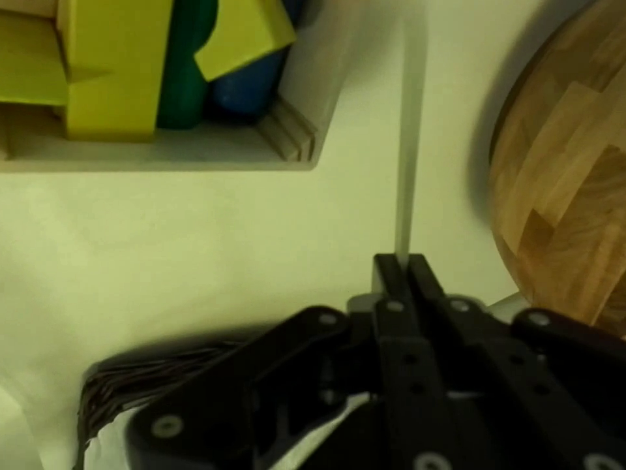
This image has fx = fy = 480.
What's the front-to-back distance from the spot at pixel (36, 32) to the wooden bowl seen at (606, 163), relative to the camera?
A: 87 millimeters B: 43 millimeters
A: 87 millimeters
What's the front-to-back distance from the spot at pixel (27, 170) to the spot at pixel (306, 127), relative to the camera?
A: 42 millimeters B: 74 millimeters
A: 42 millimeters
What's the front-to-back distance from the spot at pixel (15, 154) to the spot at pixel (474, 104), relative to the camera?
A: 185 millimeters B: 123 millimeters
A: 185 millimeters
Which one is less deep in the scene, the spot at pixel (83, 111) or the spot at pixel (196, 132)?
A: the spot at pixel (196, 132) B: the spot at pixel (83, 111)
B: the spot at pixel (83, 111)
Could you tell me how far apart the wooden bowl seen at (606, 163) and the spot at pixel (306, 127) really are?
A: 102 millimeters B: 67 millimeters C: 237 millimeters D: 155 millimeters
D: 155 millimeters
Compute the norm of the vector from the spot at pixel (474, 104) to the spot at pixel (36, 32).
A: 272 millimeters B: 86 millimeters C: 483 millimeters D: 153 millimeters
A: 272 millimeters
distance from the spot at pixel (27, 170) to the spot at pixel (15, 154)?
6 millimeters
